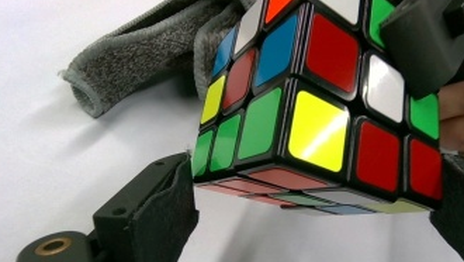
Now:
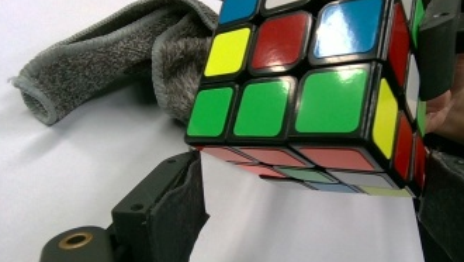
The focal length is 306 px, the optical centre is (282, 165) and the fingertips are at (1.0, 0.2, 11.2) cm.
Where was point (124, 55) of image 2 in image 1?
[167, 47]
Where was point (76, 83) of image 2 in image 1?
[121, 76]
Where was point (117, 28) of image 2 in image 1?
[160, 20]
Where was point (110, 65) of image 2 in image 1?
[153, 57]
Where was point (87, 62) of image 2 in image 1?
[131, 55]
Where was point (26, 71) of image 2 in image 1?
[74, 64]
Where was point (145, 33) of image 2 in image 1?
[188, 24]
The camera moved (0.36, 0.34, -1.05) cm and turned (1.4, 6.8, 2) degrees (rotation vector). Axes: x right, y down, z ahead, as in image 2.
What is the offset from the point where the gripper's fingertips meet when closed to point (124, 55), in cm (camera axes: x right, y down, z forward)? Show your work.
Match in image 1: (167, 47)
Lens distortion: small
With the camera's turn undone = (167, 47) rotated by (-1.4, -6.8, -2) degrees = (121, 54)
Disparity in x = 121 - 124 = -3 px, too small to triangulate
Depth by eye ≈ 18.4 cm
Right of the camera = (x - centre x) · depth / focal length = (124 - 282) · 18.4 / 306 = -9.5 cm
Down from the camera = (y - centre y) · depth / focal length = (55 - 165) · 18.4 / 306 = -6.6 cm
From the fingertips = (right, down, depth) - fingertips = (-9.5, -6.6, 18.4) - (1.0, 0.2, 11.2) = (-10.5, -6.8, 7.2) cm
Between the fingers? no
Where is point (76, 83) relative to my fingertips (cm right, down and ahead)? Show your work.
Match in image 1: (121, 76)
Lens distortion: small
With the camera's turn undone = (121, 76) rotated by (-1.4, -6.8, -2) degrees = (69, 84)
Disparity in x = 69 - 76 = -7 px, too small to triangulate
Depth by eye ≈ 18.3 cm
Right of the camera ≈ -12.5 cm
Down from the camera ≈ -4.9 cm
From the fingertips = (right, down, depth) - fingertips = (-12.5, -4.9, 18.3) - (1.0, 0.2, 11.2) = (-13.5, -5.1, 7.1) cm
Between the fingers? no
